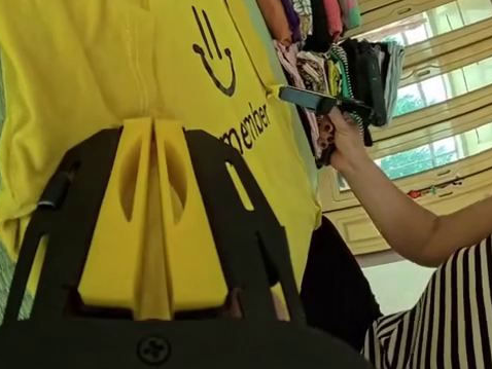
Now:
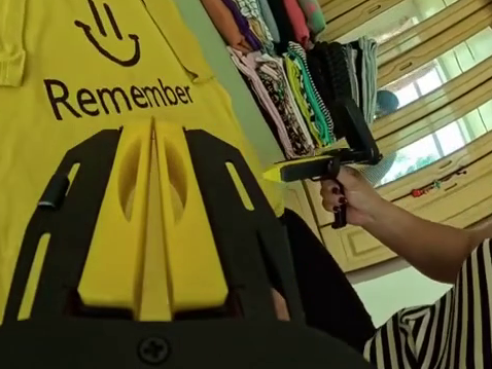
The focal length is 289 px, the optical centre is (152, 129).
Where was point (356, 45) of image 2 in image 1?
[384, 48]
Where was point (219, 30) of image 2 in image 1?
[267, 21]
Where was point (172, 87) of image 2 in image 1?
[257, 111]
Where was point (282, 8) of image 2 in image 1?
out of view
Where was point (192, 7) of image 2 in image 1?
out of view
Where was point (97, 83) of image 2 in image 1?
[218, 129]
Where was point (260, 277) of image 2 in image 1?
on the gripper
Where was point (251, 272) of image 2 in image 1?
on the gripper
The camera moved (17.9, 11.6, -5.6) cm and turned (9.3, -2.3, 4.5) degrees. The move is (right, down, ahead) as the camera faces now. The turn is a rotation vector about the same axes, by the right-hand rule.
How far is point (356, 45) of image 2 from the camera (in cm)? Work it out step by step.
Match in image 1: (384, 48)
Lens distortion: too large to triangulate
Depth by eye ≈ 132.5 cm
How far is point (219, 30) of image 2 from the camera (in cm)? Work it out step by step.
Match in image 1: (267, 21)
Lens distortion: too large to triangulate
Depth by eye ≈ 107.9 cm
